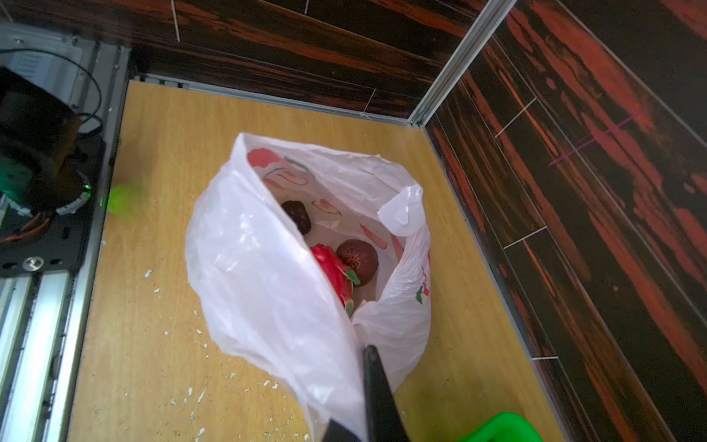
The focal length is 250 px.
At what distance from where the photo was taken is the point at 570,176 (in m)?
0.47

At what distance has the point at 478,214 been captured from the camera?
0.65 metres

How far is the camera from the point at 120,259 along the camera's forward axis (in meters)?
0.33

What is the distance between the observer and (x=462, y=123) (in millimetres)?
692

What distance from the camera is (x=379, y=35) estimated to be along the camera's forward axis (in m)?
0.58

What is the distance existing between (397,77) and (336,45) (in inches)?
7.73

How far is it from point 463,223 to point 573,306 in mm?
266

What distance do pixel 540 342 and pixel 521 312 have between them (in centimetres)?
6.1

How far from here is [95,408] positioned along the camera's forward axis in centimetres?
26.0

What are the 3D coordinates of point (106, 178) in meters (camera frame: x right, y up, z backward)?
(-0.373, 0.054, -0.361)

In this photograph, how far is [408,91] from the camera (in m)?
0.74

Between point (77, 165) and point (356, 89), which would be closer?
point (77, 165)

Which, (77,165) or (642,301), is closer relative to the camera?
(77,165)

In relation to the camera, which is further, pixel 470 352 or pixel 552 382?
pixel 552 382

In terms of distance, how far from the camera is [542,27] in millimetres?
509

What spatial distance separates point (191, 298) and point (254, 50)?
48.4cm

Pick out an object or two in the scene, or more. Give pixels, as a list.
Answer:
- dragon fruit (332, 272)

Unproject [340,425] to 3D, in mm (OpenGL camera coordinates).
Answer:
(-5, -47, -60)
